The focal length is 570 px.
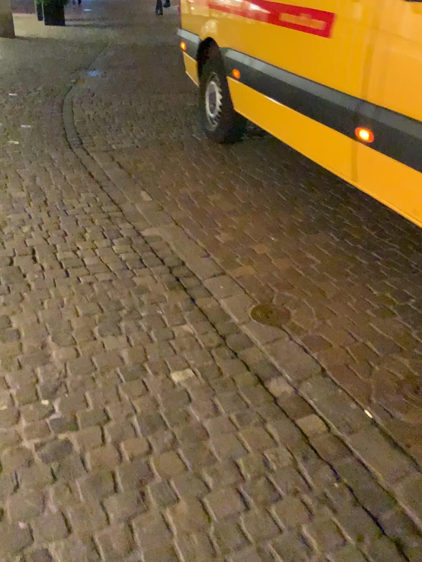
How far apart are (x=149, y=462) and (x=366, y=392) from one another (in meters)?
0.84

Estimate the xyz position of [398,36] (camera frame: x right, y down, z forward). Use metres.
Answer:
(0.82, -1.07, 2.51)

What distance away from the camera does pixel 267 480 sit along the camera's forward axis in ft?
5.49

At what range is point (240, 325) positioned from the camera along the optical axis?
96.2 inches

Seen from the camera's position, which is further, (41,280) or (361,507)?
(41,280)

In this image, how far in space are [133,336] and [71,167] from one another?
237 cm

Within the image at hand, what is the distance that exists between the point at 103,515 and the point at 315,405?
83 centimetres

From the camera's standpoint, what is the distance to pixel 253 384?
2095 millimetres

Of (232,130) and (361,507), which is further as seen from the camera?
(232,130)

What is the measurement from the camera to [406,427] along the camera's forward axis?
1.90 meters

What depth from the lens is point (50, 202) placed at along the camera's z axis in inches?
144

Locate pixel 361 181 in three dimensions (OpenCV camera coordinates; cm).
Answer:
(78, -52, 298)

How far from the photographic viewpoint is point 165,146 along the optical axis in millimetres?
4865

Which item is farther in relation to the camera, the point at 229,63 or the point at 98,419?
the point at 229,63

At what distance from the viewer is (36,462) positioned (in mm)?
1694

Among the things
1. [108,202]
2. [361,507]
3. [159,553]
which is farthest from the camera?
[108,202]

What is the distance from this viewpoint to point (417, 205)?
101 inches

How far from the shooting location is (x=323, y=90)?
315 centimetres

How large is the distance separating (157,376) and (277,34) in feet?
8.06

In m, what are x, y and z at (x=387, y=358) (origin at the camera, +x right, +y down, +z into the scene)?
(0.70, 0.30, 2.24)

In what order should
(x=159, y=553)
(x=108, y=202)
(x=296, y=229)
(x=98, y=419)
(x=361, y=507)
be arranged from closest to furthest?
(x=159, y=553)
(x=361, y=507)
(x=98, y=419)
(x=296, y=229)
(x=108, y=202)

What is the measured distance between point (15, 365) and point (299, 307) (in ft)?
4.03

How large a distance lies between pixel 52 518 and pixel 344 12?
2635mm
